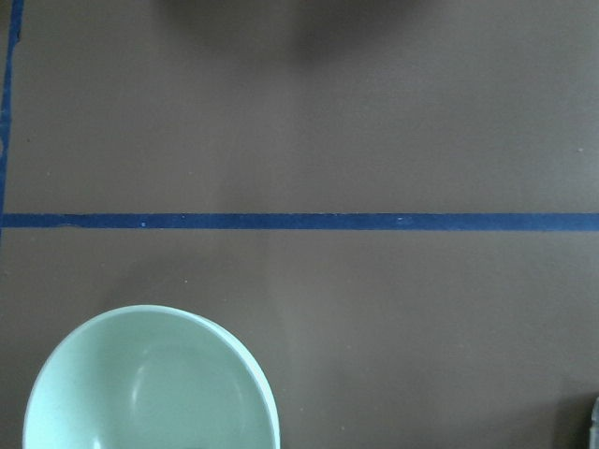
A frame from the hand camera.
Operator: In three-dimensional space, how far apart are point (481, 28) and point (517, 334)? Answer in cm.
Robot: roughly 18.1 centimetres
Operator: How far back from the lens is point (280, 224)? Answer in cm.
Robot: roughly 26.9 centimetres
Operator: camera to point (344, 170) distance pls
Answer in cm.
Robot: roughly 26.6 centimetres
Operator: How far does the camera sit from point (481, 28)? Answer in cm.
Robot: roughly 26.2 centimetres
